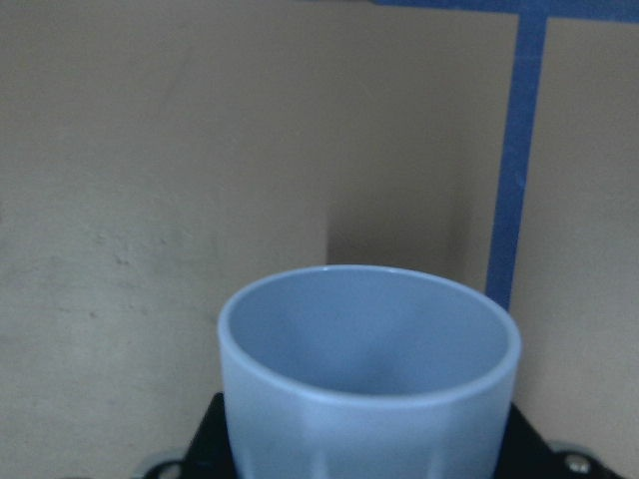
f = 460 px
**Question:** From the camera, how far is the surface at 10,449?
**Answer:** 19.5 cm

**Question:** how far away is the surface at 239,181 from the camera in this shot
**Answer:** 17.2 cm

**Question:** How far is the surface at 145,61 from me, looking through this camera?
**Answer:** 16.6 cm

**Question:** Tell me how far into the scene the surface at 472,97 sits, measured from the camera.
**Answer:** 16.5 cm

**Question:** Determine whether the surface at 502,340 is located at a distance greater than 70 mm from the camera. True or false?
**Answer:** true

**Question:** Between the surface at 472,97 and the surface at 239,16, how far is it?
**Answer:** 8.7 cm

